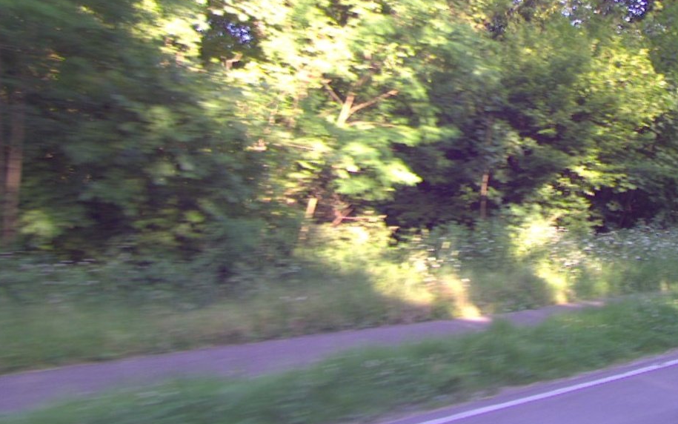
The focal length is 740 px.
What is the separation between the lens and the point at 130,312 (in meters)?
8.86

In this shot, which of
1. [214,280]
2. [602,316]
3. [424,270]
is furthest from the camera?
[424,270]

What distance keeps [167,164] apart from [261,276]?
85.6 inches

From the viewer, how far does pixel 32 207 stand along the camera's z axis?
1008 cm

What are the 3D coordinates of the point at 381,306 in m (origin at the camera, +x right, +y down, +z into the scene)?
(0.61, 1.27, 10.29)

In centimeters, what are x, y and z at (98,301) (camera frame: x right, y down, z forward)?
(-285, 102, 920)

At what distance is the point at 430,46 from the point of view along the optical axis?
12.5 m

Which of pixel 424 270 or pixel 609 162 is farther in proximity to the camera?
pixel 609 162

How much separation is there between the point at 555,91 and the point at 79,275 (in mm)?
9479

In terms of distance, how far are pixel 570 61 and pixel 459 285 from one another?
648cm

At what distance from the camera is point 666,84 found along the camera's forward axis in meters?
16.8

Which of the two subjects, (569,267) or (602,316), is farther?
(569,267)

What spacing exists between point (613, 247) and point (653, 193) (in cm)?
214

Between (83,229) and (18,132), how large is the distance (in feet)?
4.93

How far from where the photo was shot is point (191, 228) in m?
11.3

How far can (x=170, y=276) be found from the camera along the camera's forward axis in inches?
382

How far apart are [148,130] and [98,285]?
75.8 inches

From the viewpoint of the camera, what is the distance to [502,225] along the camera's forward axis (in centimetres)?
1405

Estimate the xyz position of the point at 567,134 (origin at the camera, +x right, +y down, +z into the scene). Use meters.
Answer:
(4.63, -1.51, 14.47)

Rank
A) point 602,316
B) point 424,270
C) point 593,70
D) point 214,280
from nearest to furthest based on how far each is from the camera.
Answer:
point 602,316
point 214,280
point 424,270
point 593,70

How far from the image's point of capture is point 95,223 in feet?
38.7

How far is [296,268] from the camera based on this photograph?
423 inches

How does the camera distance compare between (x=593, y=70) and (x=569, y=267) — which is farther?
(x=593, y=70)
